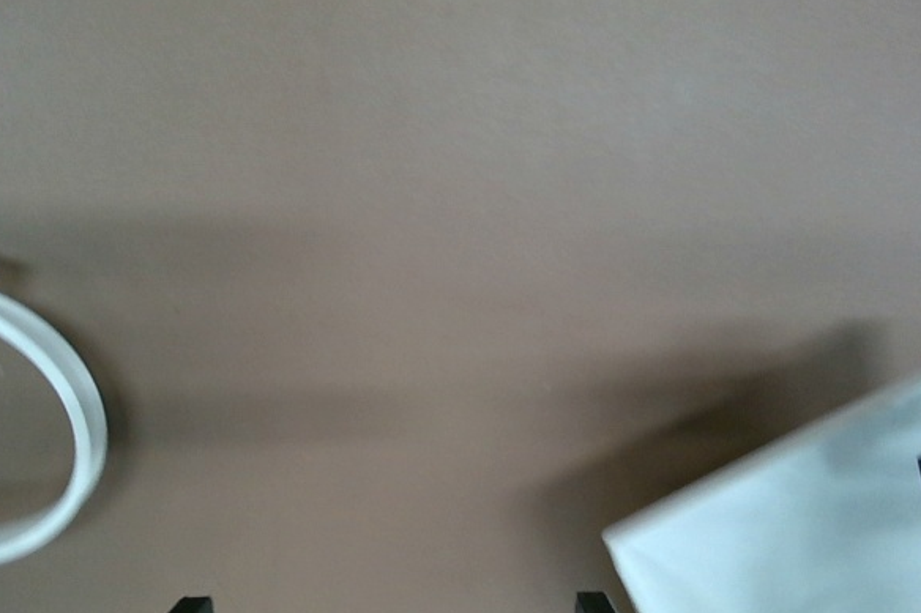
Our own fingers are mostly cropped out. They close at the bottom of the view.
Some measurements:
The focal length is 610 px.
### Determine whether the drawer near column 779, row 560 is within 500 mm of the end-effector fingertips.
Yes

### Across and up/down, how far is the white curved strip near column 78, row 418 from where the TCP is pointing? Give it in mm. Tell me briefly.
The move is 180 mm left and 27 mm up.

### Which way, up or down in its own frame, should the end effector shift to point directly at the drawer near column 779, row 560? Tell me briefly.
The gripper should go down.

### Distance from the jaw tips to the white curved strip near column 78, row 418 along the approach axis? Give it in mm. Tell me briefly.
Approx. 159 mm.

